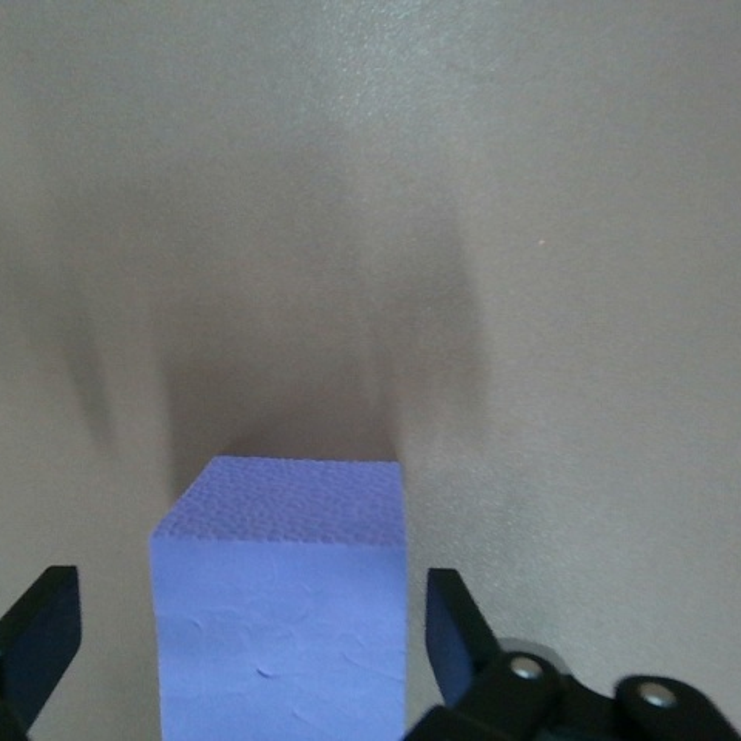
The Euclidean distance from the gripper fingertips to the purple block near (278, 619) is 2.8 centimetres.
